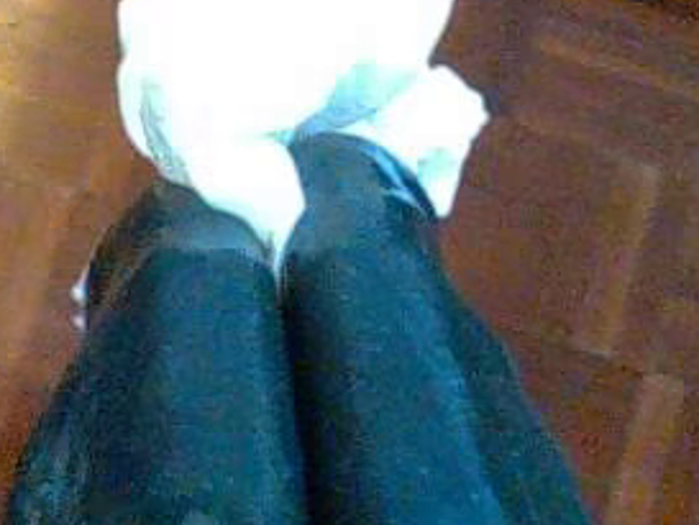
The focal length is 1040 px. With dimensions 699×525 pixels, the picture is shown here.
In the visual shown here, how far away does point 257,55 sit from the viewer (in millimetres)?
85

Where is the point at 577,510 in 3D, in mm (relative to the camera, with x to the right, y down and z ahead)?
(13, 14, 64)

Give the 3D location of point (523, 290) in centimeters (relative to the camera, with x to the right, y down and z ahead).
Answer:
(11.3, 1.7, 71.2)

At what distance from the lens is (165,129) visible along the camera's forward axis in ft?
0.266

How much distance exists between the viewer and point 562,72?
717 mm

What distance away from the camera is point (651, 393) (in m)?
0.727

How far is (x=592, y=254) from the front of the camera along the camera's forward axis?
719 millimetres

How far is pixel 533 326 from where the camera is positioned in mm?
713

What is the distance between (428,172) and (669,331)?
661 mm

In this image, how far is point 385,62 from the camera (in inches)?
3.81

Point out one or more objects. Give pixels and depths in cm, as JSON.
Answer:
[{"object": "crumpled white tissue", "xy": [282, 44], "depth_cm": 8.7}]

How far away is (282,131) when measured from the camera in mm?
87
